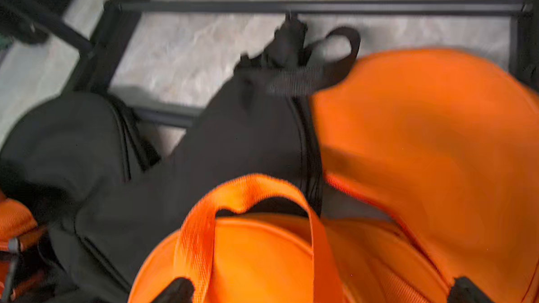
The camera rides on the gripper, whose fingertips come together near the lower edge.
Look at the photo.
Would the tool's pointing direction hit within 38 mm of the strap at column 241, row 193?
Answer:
no
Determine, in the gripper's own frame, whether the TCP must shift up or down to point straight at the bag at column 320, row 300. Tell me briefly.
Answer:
Shift down.
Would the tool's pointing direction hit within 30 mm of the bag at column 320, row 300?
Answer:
no
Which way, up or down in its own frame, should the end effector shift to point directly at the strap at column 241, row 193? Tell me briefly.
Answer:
It's down.
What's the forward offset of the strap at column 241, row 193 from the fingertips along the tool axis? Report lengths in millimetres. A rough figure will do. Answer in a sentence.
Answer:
Along the gripper's pointing direction, the strap at column 241, row 193 lies ahead of the fingertips by 113 mm.
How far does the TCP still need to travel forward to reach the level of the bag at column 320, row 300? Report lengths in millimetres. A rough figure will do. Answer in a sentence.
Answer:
The axial distance from the jaws to the bag at column 320, row 300 is 49 mm.
